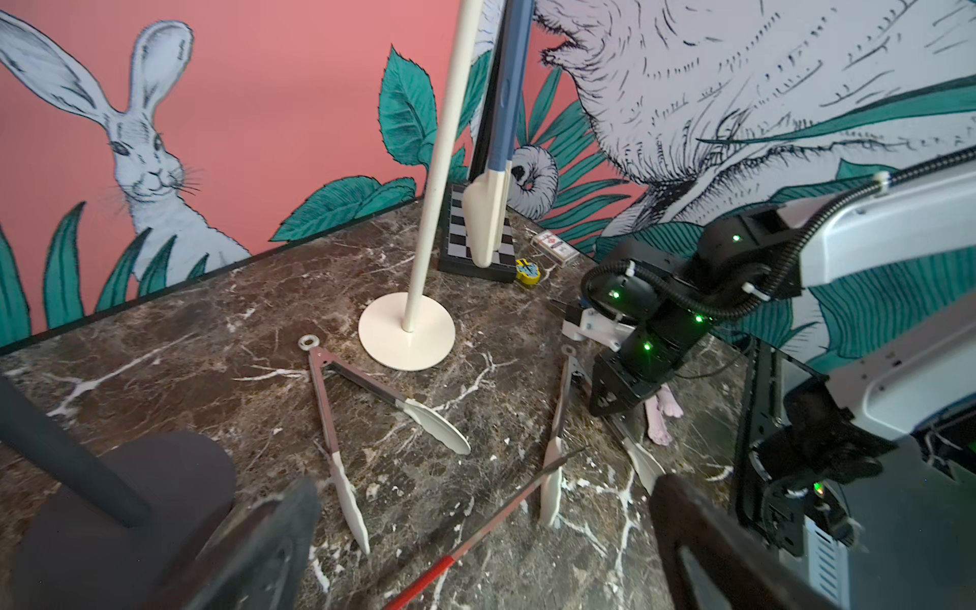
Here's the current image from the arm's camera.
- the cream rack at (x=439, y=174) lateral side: left
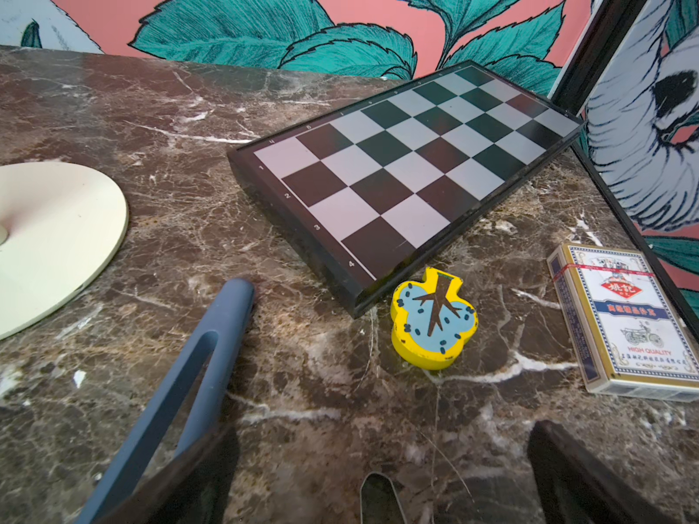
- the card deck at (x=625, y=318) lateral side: right
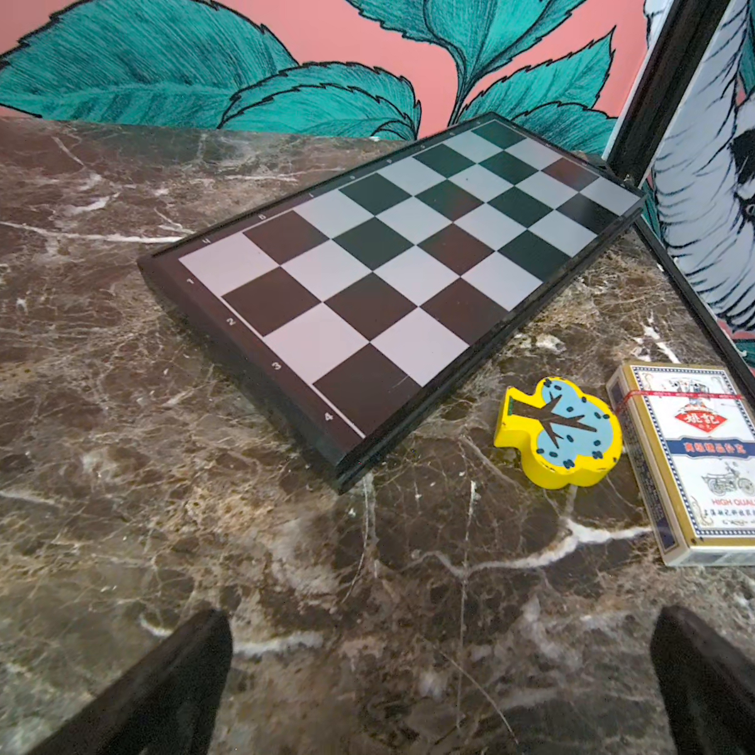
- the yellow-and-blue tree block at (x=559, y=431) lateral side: right
